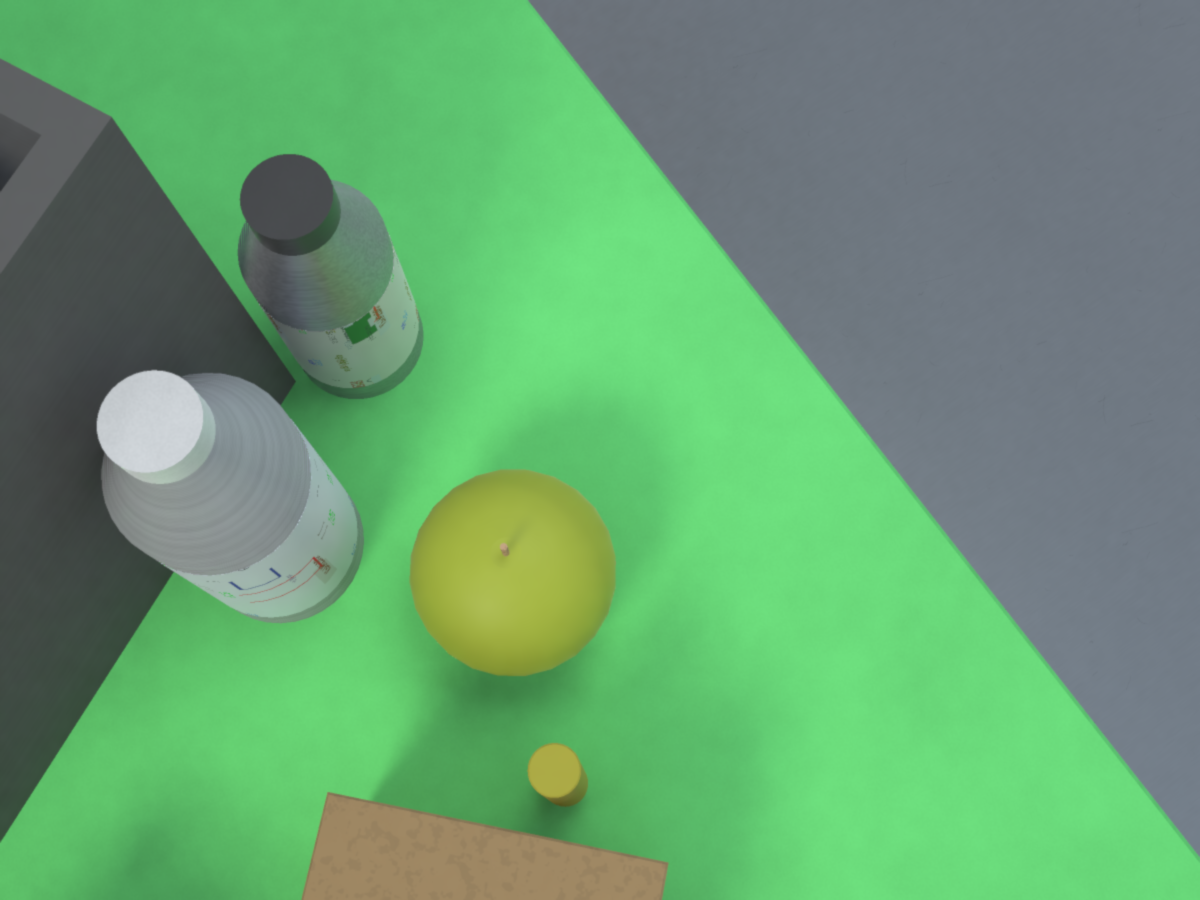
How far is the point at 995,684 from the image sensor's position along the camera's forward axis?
0.556 meters

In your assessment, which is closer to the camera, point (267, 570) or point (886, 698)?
point (267, 570)

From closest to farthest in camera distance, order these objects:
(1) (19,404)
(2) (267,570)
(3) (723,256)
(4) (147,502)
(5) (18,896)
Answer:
(1) (19,404) < (4) (147,502) < (2) (267,570) < (5) (18,896) < (3) (723,256)

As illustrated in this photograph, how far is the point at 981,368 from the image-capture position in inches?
56.34

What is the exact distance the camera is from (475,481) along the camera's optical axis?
1.720 ft

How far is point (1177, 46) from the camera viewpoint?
1521 mm

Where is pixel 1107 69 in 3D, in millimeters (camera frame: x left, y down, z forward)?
(-523, -392, 1515)

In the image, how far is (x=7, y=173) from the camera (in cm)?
44.8

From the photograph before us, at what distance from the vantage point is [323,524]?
50.4cm

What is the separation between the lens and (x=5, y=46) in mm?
636

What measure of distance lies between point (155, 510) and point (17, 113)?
0.397 feet

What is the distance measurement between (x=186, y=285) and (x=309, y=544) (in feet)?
0.314

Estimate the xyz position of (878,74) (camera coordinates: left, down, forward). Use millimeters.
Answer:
(-288, -388, 1518)

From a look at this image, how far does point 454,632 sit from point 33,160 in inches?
8.38

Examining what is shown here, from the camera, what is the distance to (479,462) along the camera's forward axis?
0.583m

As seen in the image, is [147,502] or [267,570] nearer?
[147,502]

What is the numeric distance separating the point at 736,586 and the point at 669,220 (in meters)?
0.155

